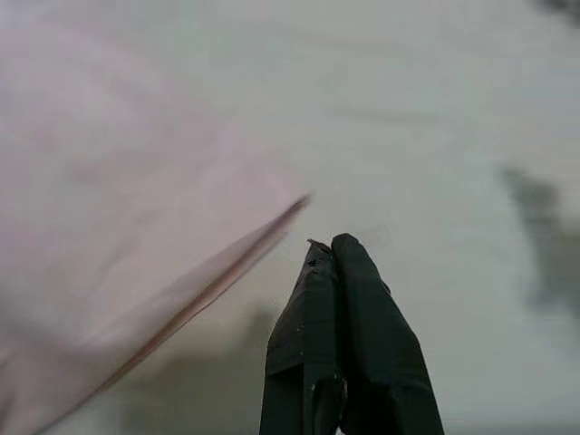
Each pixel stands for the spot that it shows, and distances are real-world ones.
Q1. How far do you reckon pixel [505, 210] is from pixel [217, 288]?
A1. Measured point to point, pixel [505, 210] and pixel [217, 288] are 220 mm apart.

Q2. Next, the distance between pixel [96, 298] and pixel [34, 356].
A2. Pixel [96, 298] and pixel [34, 356] sit about 31 mm from each other.

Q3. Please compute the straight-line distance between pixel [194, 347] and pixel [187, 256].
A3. The vector from pixel [194, 347] to pixel [187, 256] has a length of 74 mm.

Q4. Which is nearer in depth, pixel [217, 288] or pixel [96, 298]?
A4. Pixel [217, 288] and pixel [96, 298] differ in depth, and the closer of them is pixel [96, 298].

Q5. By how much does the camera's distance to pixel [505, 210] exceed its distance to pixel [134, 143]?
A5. The offset in depth of pixel [505, 210] relative to pixel [134, 143] is 118 mm.

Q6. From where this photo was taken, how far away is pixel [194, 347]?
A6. Relative to the camera, pixel [194, 347] sits at a depth of 212 mm.

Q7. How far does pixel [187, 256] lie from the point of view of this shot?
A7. In camera coordinates, pixel [187, 256] has a depth of 166 mm.

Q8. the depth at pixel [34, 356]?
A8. Judging by eye, pixel [34, 356] is 144 mm from the camera.

